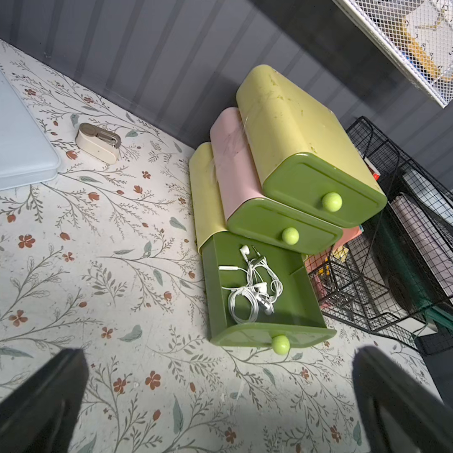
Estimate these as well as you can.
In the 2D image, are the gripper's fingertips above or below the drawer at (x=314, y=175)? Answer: Below.
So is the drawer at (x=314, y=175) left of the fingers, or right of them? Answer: right
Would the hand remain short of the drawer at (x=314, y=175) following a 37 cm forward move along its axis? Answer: No.
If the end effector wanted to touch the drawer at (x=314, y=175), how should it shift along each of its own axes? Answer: Right by 11.7 cm, then down by 3.7 cm, then forward by 24.8 cm.
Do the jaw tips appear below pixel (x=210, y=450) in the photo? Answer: No.
